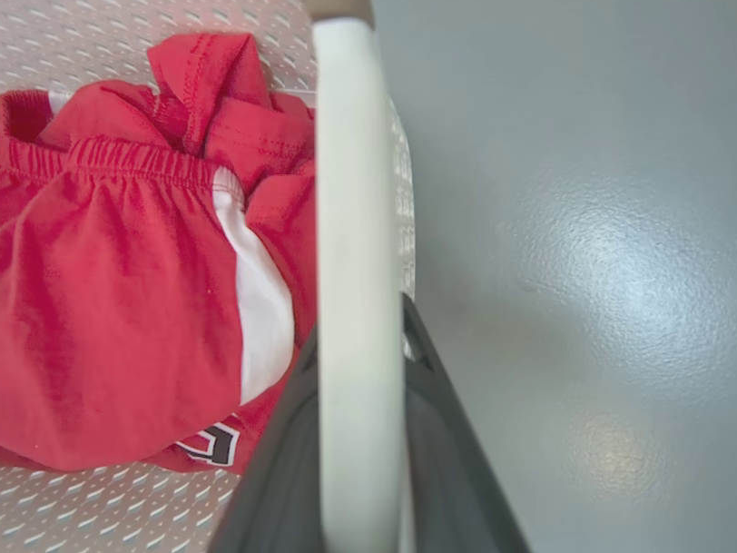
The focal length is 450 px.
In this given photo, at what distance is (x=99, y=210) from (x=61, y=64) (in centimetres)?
8.5

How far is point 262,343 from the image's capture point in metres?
0.17

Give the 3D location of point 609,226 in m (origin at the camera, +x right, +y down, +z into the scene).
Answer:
(0.099, -0.020, 0.185)

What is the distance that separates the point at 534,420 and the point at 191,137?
18.7 cm

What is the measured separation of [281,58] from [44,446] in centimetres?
17.0

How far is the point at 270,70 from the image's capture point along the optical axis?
0.18 meters

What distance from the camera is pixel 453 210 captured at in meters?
0.20

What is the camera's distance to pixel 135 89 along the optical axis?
0.17m

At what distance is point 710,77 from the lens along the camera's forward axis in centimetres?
17.2

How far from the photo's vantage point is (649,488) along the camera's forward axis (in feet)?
0.62

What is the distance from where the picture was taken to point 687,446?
18.3 centimetres

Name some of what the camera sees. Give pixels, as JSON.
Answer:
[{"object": "handle", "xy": [356, 261]}]

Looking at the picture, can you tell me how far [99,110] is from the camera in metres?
0.17

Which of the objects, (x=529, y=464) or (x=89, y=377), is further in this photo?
(x=529, y=464)

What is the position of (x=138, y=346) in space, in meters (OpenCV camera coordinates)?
(-0.081, 0.025, 0.155)

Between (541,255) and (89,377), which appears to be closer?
(89,377)

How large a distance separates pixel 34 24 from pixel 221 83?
0.08 m
